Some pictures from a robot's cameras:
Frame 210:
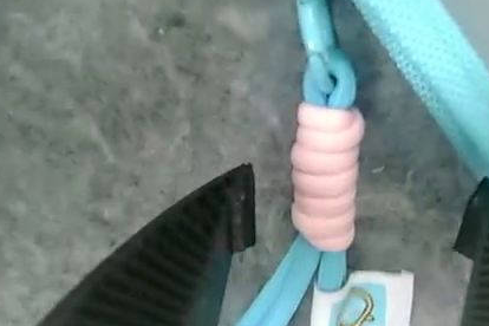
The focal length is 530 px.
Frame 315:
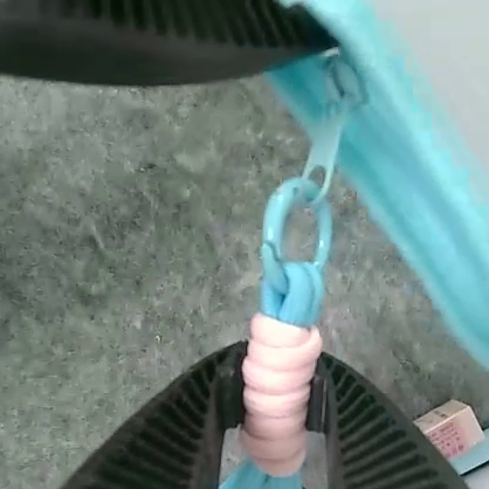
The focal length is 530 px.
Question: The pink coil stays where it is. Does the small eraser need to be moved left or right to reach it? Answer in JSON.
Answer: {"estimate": "left"}

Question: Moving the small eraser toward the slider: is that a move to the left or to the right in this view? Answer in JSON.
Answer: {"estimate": "left"}

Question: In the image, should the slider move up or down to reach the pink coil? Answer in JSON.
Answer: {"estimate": "down"}

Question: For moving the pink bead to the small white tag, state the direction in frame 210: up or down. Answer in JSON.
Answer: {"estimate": "down"}

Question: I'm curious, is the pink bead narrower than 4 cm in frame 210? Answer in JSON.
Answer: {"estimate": true}

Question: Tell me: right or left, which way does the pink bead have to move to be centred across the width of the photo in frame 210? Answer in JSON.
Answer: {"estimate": "left"}

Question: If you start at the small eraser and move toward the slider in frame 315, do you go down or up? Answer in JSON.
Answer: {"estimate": "up"}

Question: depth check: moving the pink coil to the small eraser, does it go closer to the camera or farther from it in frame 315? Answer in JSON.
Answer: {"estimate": "farther"}

